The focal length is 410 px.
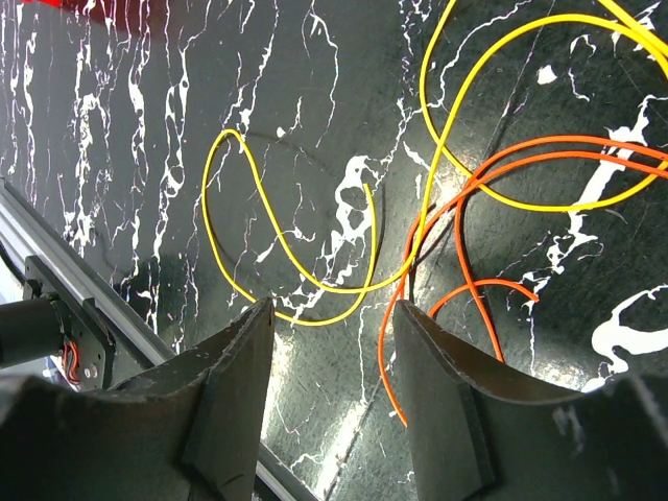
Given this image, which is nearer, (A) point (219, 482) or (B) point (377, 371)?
(A) point (219, 482)

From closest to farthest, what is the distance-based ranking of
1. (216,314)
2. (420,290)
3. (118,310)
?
(420,290)
(216,314)
(118,310)

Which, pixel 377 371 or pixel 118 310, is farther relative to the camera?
pixel 118 310

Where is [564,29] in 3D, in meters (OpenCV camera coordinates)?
(0.081, -0.081, 0.146)

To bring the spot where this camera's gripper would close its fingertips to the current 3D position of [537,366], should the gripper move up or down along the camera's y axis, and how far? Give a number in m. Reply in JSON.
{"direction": "down", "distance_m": 0.026}

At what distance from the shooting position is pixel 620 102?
13.9 cm

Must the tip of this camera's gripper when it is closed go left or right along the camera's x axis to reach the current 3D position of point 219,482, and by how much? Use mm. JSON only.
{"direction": "left", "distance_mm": 22}

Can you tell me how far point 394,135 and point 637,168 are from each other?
0.096 m

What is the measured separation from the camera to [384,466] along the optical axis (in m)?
0.218

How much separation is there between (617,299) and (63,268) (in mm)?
493

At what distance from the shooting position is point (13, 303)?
1.316 feet

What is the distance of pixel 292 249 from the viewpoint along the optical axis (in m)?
0.237

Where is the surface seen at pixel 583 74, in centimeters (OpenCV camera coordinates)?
(8.8, -6.4, 14.4)

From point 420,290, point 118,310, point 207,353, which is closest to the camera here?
point 207,353

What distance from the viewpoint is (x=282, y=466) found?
26.9 centimetres

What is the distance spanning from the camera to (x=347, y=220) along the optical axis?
21.2cm

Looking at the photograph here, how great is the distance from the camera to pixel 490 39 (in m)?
0.161

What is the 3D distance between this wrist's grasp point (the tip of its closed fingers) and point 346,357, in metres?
0.083

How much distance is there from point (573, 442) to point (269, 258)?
0.712 feet

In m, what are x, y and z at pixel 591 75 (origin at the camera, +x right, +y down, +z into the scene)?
(0.089, -0.063, 0.143)

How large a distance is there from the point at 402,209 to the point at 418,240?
0.018 metres

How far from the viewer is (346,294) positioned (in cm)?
21.8

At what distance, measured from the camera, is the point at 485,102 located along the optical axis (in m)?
0.165

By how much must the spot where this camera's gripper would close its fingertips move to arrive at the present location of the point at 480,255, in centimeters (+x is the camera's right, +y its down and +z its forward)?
(6.2, -1.9, 2.5)

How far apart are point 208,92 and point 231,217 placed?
8.3 centimetres

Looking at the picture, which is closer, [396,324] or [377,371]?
[396,324]

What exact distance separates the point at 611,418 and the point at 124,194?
374 mm
